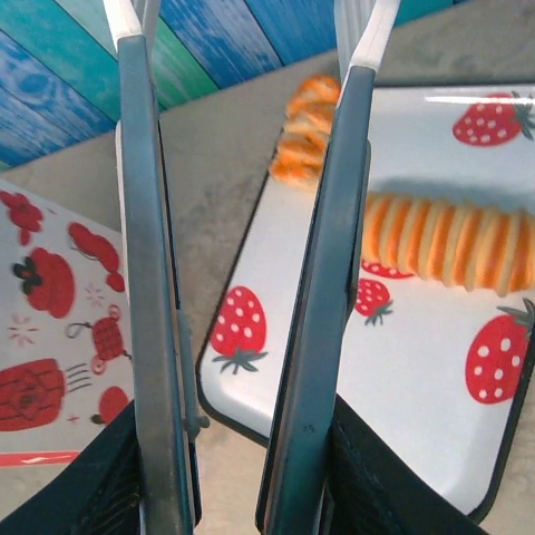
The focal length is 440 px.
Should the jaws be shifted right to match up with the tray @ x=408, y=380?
Yes
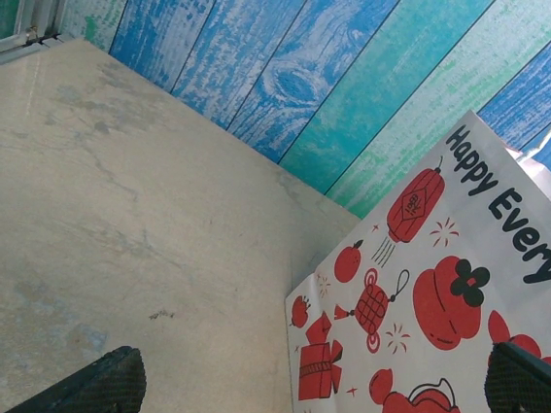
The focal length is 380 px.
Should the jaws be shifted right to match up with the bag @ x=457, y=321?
Yes
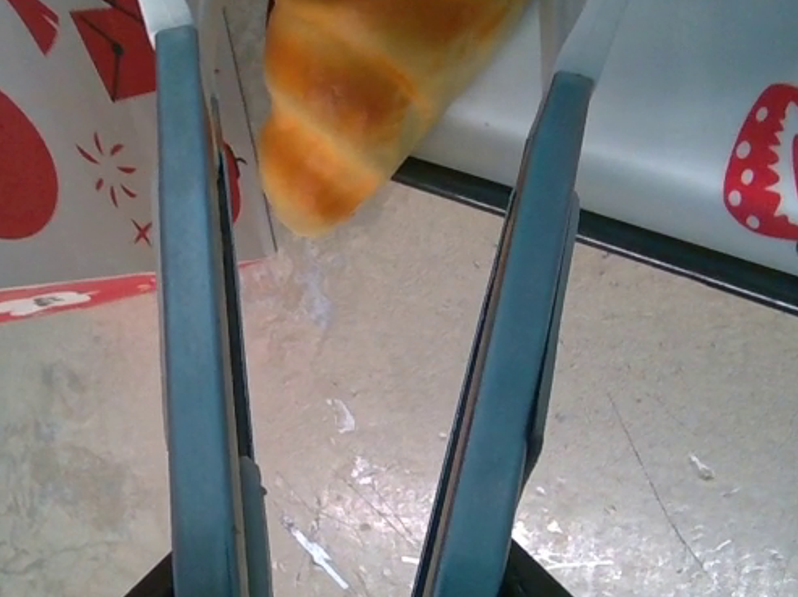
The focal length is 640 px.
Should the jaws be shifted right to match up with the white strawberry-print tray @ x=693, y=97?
Yes
